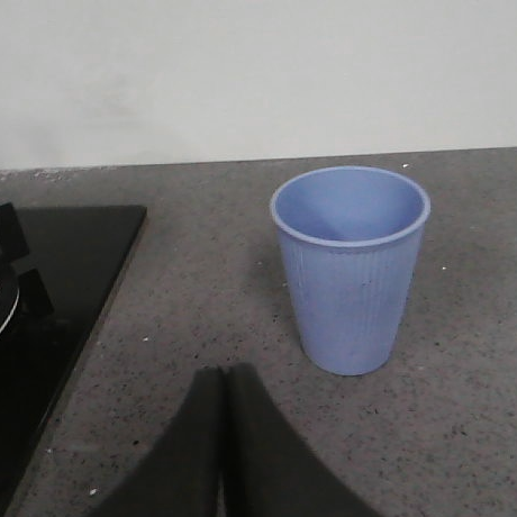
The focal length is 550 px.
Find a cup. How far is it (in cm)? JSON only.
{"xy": [351, 221], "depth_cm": 32.4}
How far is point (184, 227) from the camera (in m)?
0.490
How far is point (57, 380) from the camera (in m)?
0.347
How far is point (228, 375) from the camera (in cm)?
10.8
